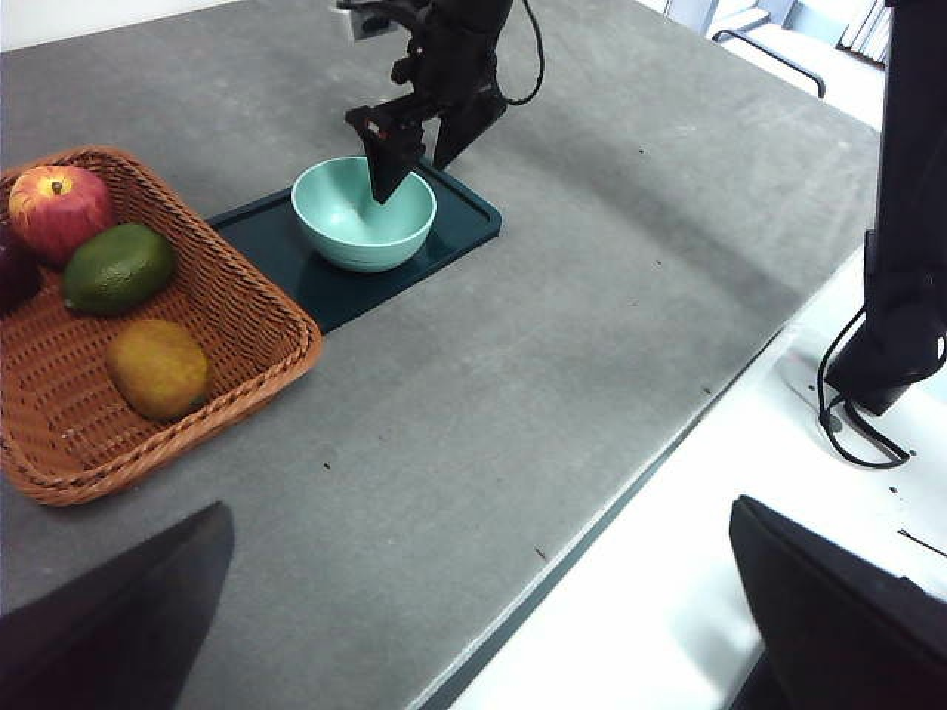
Input: Would a small leftward shift of the gripper, as seen by the wrist camera, take it away from or toward the yellow-brown fruit?
Output: toward
Input: Does dragging the wicker basket at (59, 429) leftward take it away from the middle of the image?
Output: yes
